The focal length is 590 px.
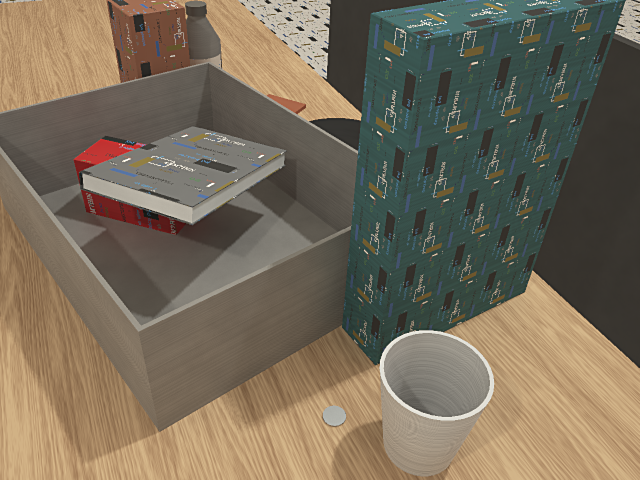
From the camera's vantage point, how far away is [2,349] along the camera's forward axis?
553 mm

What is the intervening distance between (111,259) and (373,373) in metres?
0.316

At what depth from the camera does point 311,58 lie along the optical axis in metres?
3.071

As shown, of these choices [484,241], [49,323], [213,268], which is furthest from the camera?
[213,268]

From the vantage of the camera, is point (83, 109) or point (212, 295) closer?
point (212, 295)

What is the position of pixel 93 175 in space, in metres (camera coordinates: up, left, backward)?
(0.061, 0.216, -0.566)

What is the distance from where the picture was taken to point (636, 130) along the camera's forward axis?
0.871 metres

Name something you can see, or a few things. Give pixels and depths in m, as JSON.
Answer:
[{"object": "box", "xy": [463, 155], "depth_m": 0.452}, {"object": "book", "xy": [184, 173], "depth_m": 0.595}]

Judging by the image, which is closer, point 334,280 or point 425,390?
point 425,390

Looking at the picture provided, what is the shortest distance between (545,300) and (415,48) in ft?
1.208

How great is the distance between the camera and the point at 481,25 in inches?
15.40

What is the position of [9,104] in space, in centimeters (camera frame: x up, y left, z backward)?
(21.6, 49.6, -94.7)

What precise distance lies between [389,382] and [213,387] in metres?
0.152

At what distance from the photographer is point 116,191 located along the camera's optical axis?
0.564 meters

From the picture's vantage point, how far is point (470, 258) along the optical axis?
542 millimetres

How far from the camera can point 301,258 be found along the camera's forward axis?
49.7 centimetres

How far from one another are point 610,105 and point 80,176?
76.3 centimetres

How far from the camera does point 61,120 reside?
0.715 metres
